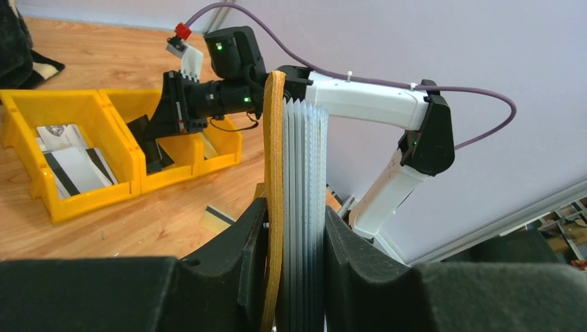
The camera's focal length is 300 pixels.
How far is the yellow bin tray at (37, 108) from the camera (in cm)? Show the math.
True size ≈ 18.4 cm
Opposite edges: (50, 91), (90, 210)
Size in pixels = √((90 - 50)² + (210 - 91)²) = 126 px
Distance from the camera = focal length · true size / size in pixels = 300 · 18.4 / 126 = 43.8 cm
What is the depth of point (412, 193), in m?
0.88
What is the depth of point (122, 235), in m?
0.45
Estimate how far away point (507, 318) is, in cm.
3.0
